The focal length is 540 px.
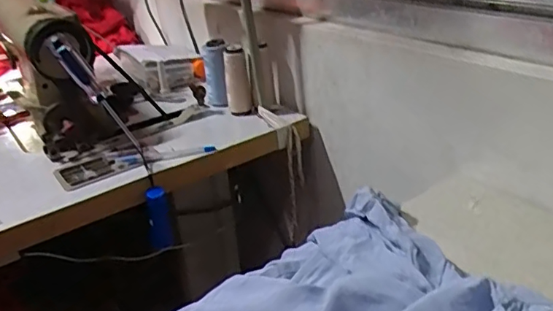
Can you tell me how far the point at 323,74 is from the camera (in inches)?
34.33

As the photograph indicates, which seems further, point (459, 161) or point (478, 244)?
point (459, 161)

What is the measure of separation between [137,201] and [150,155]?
0.08 metres

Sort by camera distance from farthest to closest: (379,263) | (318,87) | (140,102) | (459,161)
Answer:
(140,102) → (318,87) → (459,161) → (379,263)

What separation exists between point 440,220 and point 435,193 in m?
0.06

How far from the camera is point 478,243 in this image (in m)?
0.57

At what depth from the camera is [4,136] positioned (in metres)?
0.93

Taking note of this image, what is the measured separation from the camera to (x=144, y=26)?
1484 millimetres

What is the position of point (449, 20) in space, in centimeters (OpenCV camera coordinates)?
(21.9, -17.2, 68.2)

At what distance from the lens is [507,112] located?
0.63 meters

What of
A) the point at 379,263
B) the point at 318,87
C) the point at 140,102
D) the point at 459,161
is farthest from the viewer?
the point at 140,102

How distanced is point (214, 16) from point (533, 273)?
851 millimetres

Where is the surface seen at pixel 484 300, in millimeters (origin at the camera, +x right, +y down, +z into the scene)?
(154, 107, 399)

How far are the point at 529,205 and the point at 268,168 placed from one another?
0.57 m

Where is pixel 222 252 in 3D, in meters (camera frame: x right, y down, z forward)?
(-0.103, 0.183, 1.017)

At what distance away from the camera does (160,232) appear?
845mm

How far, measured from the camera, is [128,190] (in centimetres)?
75.8

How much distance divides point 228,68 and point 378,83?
27.7cm

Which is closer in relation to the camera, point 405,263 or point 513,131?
point 405,263

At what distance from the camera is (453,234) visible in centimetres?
59.0

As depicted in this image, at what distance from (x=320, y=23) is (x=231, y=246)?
44.4cm

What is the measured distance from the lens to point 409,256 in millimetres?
496

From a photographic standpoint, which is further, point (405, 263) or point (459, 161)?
point (459, 161)
